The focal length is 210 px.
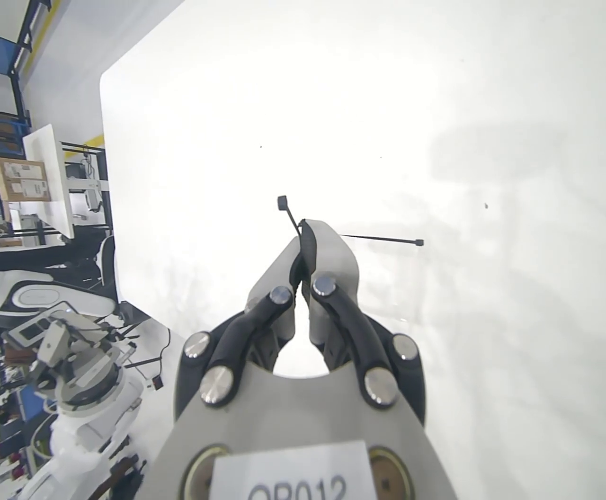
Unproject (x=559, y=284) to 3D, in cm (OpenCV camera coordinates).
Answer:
(16.9, 3.5, 14.9)

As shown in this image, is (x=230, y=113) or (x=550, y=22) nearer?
(x=550, y=22)

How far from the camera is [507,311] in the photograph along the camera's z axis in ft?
0.541

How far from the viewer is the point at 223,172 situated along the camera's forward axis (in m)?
0.321

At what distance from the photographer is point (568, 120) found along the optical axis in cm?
14.0

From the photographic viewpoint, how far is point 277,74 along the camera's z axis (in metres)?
0.245

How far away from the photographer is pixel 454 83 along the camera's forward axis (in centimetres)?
16.6

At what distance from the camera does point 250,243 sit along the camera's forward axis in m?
0.315

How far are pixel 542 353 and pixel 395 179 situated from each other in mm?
175

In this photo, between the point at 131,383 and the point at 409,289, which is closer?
the point at 409,289

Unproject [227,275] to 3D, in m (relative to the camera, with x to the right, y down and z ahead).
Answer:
(-0.156, 0.071, 0.356)

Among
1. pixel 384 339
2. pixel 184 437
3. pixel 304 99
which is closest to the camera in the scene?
pixel 184 437

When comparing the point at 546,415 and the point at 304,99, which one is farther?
the point at 304,99

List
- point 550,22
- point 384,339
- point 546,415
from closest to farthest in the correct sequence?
point 384,339
point 550,22
point 546,415

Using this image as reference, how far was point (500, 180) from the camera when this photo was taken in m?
0.160

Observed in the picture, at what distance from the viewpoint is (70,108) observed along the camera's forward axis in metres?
2.326

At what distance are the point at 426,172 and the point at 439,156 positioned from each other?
15 millimetres

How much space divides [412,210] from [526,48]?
13.0cm

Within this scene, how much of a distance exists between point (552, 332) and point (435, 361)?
0.289 ft

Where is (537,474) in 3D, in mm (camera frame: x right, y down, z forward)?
(172, 189, 162)

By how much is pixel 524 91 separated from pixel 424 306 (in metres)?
0.180

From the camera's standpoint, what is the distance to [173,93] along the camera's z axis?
1.158 feet

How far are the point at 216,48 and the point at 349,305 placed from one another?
0.385m
